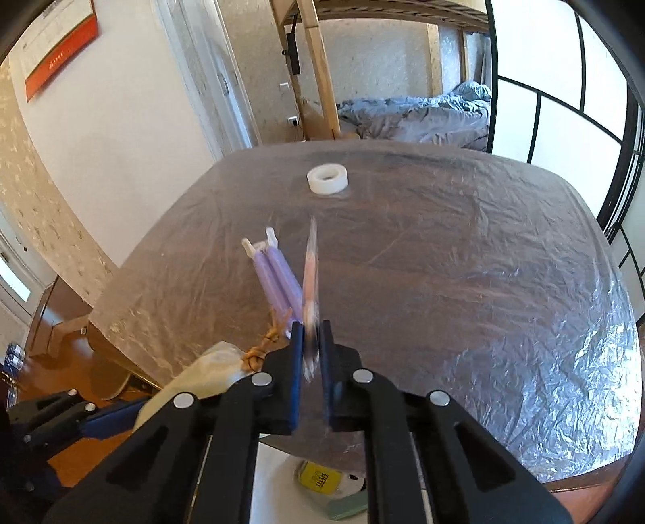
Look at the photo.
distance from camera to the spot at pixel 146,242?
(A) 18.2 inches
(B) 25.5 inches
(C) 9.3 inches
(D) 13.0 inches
D
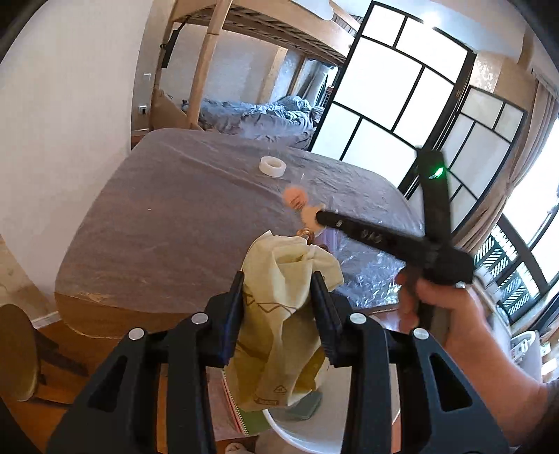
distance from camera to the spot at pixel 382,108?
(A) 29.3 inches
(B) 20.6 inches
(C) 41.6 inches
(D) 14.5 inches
C
